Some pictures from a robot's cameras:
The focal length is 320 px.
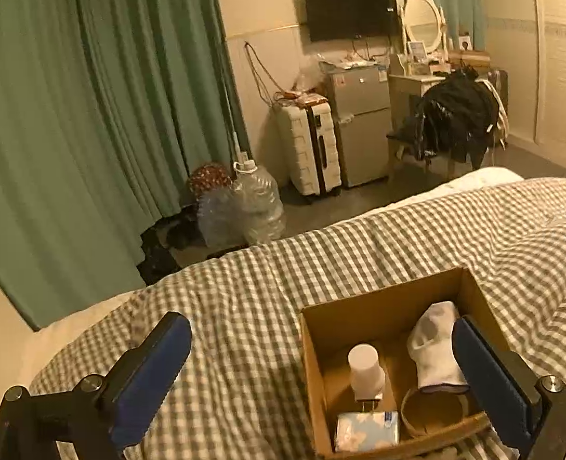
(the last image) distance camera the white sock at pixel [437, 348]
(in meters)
around 0.331 m

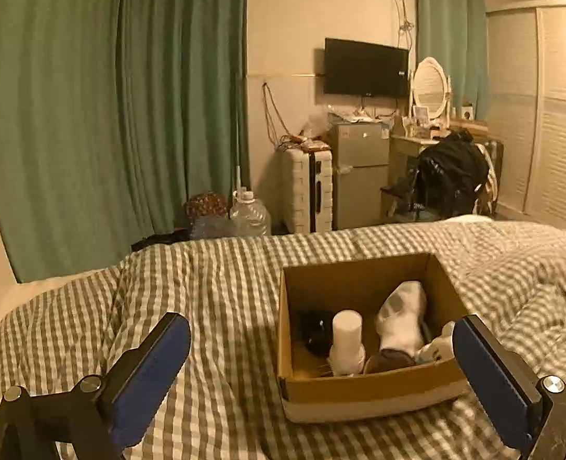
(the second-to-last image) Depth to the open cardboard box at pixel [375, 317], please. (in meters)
around 0.391 m

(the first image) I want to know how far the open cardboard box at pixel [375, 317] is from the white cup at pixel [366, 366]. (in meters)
around 0.097 m

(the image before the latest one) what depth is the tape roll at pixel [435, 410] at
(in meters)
around 0.320 m

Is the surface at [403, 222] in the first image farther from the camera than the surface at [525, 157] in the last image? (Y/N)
N

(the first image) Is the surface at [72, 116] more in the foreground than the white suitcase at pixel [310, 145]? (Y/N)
Y

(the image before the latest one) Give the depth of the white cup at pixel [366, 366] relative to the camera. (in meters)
around 0.304 m

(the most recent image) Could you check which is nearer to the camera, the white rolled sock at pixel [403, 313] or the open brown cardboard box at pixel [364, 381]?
the open brown cardboard box

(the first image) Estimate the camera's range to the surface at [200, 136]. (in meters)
around 2.239 m

